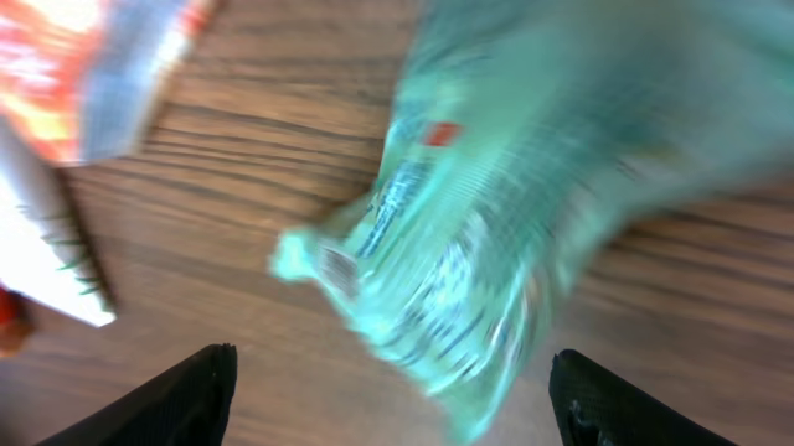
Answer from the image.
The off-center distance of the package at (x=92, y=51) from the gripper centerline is 79 mm left.
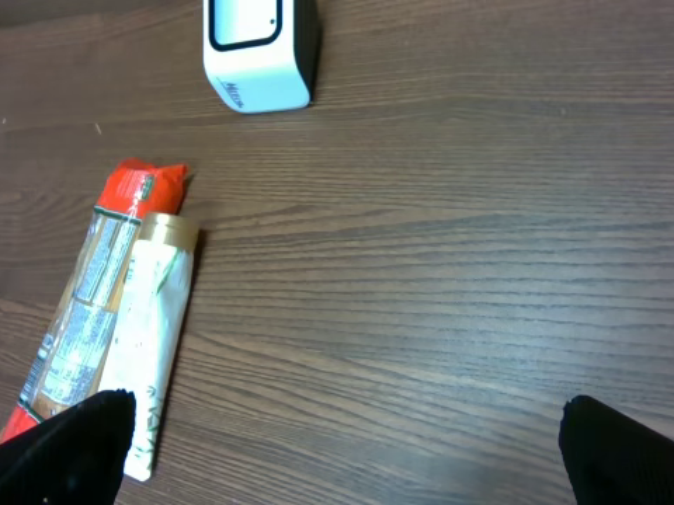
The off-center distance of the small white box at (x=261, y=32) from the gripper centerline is 74 mm left.
